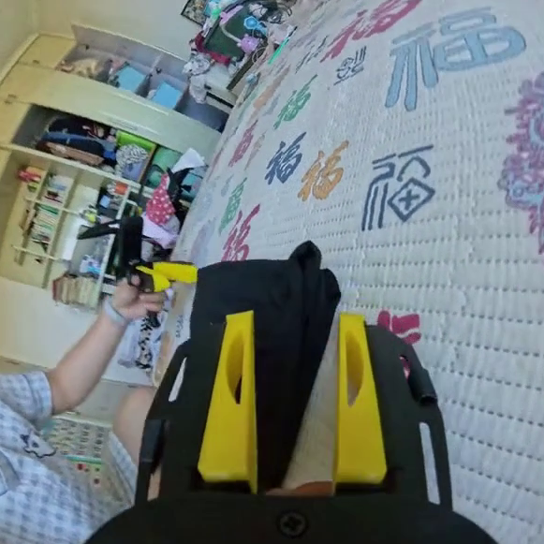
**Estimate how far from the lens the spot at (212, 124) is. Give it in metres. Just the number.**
2.654

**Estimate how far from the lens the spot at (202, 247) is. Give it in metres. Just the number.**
0.578

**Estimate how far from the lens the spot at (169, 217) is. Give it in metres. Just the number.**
1.367

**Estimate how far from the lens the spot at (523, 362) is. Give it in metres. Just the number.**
0.069

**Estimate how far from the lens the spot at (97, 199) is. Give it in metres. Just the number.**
2.443

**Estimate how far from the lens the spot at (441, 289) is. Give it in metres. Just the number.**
0.114

